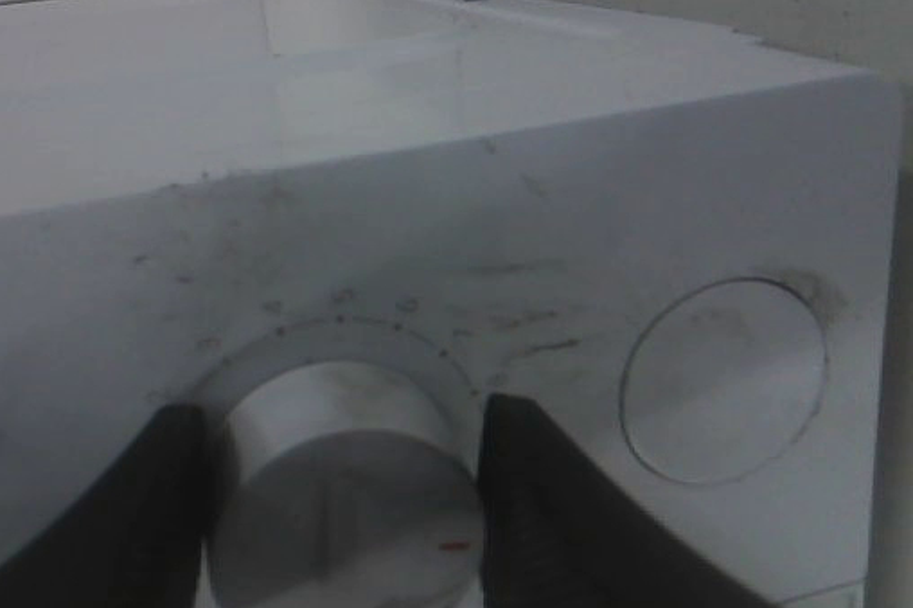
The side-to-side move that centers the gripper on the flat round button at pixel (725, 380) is 6.1 cm to the right.
